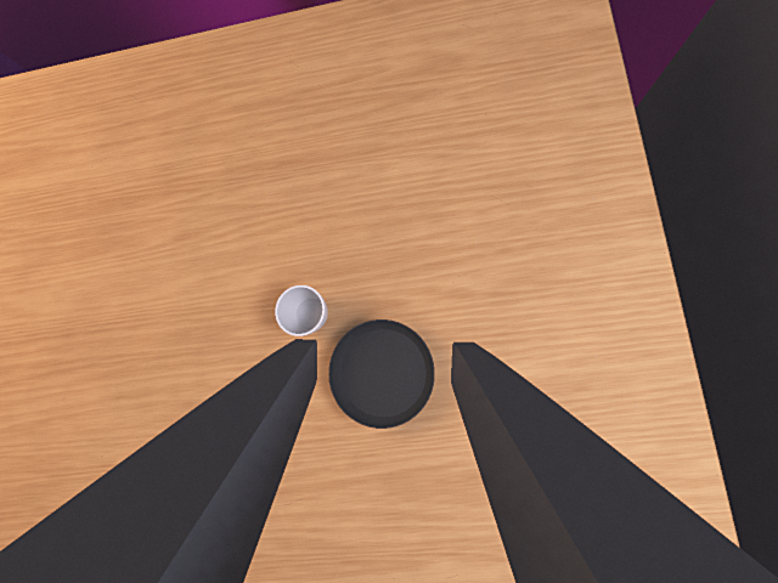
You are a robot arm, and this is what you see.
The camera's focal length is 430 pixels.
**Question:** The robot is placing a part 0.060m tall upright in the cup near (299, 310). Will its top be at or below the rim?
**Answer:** no

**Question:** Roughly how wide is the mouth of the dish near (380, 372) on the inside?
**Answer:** about 0.104m

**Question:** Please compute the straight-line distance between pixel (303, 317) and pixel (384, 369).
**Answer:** about 0.103m

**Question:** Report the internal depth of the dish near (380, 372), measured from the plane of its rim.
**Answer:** about 0.014m

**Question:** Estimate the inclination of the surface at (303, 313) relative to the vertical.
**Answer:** about 88 deg

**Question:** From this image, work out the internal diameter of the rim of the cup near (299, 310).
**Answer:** about 0.046m

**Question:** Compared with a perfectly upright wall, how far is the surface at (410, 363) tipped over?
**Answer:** about 90 deg

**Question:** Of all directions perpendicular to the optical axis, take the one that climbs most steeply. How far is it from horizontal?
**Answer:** about 12 deg

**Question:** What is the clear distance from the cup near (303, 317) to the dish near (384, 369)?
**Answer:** about 0.023m

